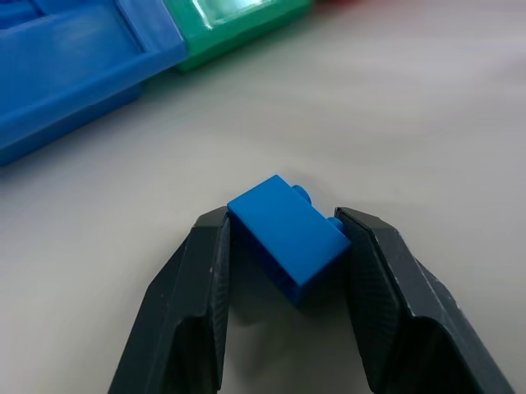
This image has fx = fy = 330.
1. Hey, how wide's the blue block at (294,242)? Roughly is fine.
0.02 m
2. How far does the green block at (214,26) sit from the blue block at (294,242)? Roughly is fine.
0.10 m
3. Depth to the green block at (214,26), please. Roughly is fine.
0.14 m
4. Depth reading at the blue block at (294,242)? Roughly is fine.
0.09 m
